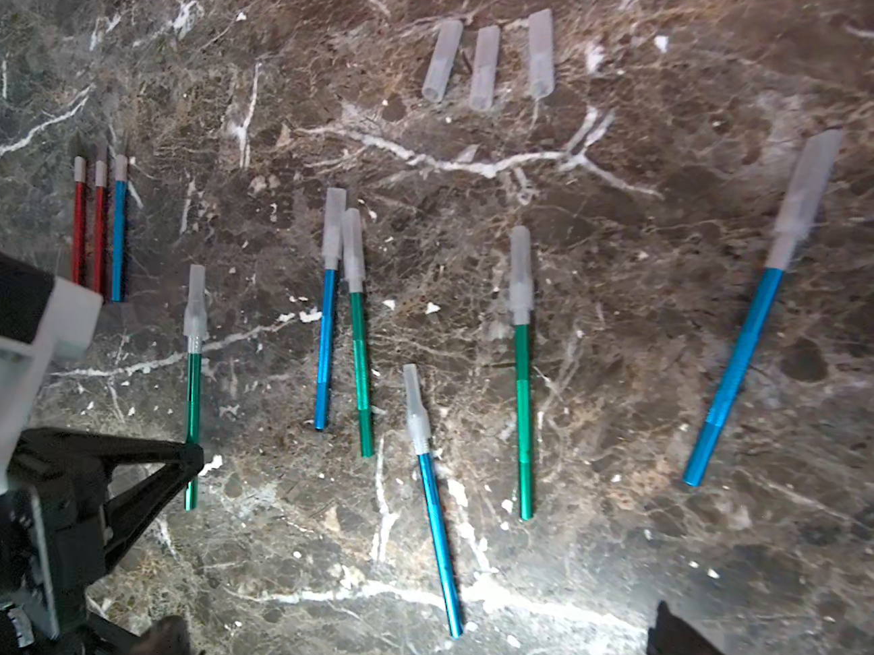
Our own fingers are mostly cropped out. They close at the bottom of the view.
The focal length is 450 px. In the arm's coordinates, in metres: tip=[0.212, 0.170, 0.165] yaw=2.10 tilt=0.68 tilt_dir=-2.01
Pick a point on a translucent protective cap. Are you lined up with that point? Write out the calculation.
Translucent protective cap: at (418, 419)
Spot straight below the gripper: (542, 507)
Error right in the image ~ -0.065 m
Error up in the image ~ 0.041 m
Image right, in the arm's axes = (cos(yaw), sin(yaw)) = (cos(2.10), sin(2.10)) = (-0.505, 0.863)
Image up, in the arm's axes = (-sin(yaw), cos(yaw)) = (-0.863, -0.505)
Move = error right * image right + error up * image up = -0.065 * (-0.505, 0.863) + 0.041 * (-0.863, -0.505) = (-0.003, -0.077) m
Target = tip + move = (0.212, 0.170) + (-0.003, -0.077) = (0.209, 0.093) m
Distance to move = sqrt((-0.003)**2 + (-0.077)**2) = 0.077 m
Lined up (within 0.02 m)? 0.077 >= 0.02, so no
